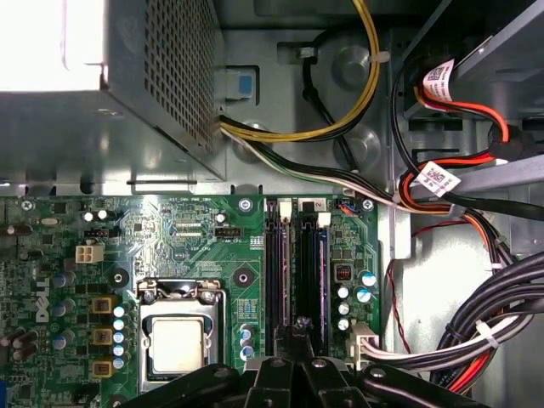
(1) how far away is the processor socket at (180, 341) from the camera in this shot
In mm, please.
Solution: 193 millimeters
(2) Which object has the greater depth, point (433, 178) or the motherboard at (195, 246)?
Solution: the motherboard at (195, 246)
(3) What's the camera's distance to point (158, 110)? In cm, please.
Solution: 9.0 centimeters
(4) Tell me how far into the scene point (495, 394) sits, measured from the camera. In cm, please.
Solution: 21.2 centimeters
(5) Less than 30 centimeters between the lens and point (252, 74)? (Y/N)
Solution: Y
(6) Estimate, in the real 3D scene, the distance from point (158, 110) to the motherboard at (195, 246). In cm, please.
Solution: 12.2 centimeters
